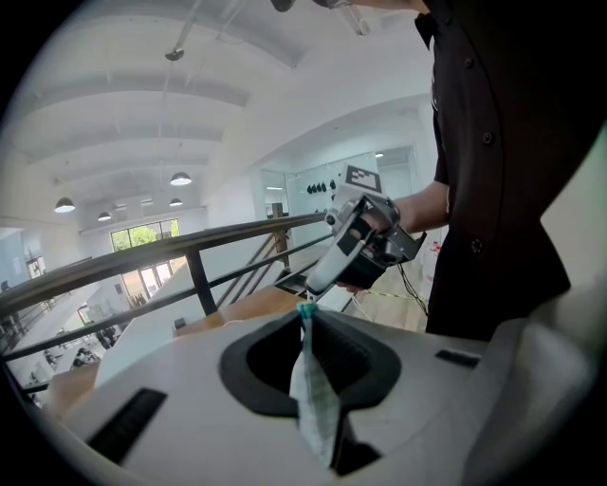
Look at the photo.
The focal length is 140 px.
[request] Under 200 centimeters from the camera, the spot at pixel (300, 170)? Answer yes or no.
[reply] no
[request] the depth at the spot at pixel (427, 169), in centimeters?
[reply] approximately 214 centimeters
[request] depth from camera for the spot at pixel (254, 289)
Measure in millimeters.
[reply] approximately 2356 millimeters
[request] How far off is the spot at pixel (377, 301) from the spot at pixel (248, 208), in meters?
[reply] approximately 3.49 meters
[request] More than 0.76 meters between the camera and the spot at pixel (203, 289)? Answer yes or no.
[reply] no
